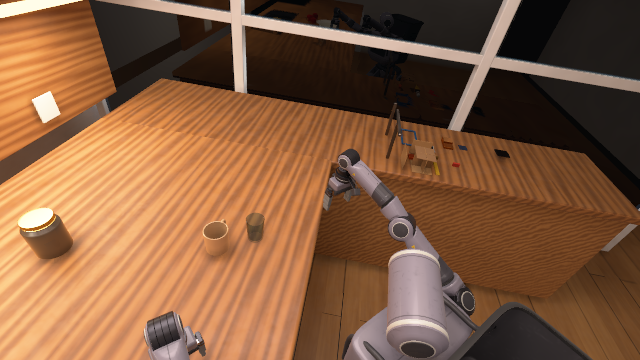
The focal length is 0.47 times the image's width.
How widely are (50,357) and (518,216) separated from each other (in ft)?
6.814

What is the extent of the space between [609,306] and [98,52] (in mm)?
3710

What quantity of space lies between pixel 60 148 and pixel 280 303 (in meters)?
1.314

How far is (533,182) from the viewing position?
1730 mm

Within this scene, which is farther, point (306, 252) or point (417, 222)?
point (417, 222)

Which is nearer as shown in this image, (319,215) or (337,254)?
(319,215)

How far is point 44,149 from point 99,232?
1.585 meters

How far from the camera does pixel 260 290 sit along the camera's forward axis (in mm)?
1033

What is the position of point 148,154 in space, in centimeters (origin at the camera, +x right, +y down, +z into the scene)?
(-83.6, -12.4, 151.3)

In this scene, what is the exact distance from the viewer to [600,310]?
7.216 feet

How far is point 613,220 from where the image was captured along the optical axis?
1.624m

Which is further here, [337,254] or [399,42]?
[337,254]

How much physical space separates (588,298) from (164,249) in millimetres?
2838

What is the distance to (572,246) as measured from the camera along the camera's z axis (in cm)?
183.7

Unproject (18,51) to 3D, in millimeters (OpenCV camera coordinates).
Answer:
(-1261, -538, 1299)

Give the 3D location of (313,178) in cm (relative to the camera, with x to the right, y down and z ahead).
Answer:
(-3.2, -0.7, 152.3)

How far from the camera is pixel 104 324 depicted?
0.893m

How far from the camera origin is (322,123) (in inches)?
77.17

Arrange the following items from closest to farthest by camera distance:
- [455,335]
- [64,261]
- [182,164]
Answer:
1. [455,335]
2. [64,261]
3. [182,164]

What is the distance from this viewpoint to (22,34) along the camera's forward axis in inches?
51.25

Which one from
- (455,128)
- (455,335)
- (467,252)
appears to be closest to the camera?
(455,335)

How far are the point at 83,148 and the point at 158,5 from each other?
105.2cm

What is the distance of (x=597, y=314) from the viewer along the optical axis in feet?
7.123
